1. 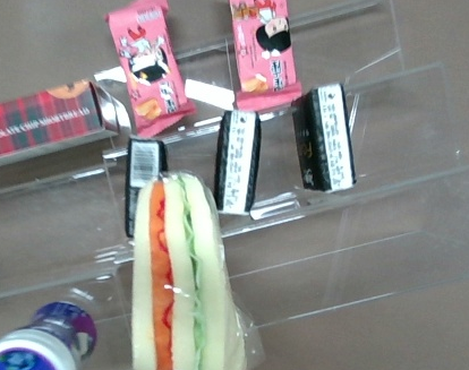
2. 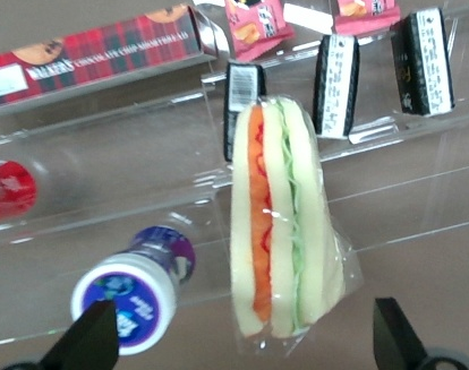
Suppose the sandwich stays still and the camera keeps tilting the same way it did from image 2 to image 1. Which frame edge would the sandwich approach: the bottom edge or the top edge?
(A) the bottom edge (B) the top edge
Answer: (A)
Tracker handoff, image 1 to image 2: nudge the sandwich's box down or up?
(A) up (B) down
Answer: (A)
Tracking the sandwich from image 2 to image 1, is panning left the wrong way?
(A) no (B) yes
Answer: (A)
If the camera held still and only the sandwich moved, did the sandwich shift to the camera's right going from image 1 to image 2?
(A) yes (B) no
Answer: (A)
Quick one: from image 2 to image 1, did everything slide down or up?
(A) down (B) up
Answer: (A)
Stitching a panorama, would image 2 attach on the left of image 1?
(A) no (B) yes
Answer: (B)
